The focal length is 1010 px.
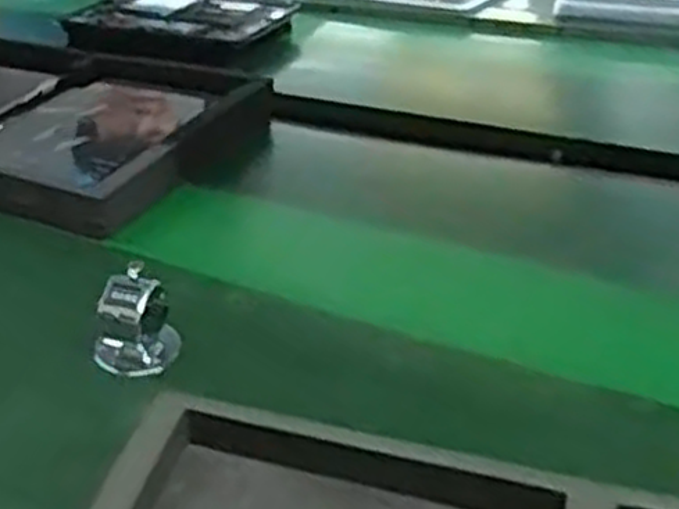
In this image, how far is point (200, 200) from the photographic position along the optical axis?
1041mm

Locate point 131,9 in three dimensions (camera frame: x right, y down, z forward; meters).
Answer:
(-0.273, -0.326, 1.305)

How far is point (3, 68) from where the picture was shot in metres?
1.087

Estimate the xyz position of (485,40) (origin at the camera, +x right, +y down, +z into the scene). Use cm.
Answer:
(17.1, -26.7, 131.7)

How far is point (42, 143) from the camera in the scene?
89.4 centimetres

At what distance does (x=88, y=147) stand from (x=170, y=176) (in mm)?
91

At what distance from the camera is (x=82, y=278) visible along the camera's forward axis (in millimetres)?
744

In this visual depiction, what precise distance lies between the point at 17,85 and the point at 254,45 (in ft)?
0.981

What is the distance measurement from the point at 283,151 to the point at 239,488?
0.513m

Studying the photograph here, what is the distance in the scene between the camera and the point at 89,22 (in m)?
1.244

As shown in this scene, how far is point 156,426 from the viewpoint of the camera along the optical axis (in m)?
0.544

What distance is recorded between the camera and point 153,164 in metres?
0.822

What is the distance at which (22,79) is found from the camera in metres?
1.060

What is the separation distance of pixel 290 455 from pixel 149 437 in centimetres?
7.8

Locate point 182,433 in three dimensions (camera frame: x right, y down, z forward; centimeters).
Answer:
(-8.7, 9.7, 55.9)

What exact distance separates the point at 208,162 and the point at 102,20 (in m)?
0.413

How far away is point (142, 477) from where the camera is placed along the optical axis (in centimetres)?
51.9
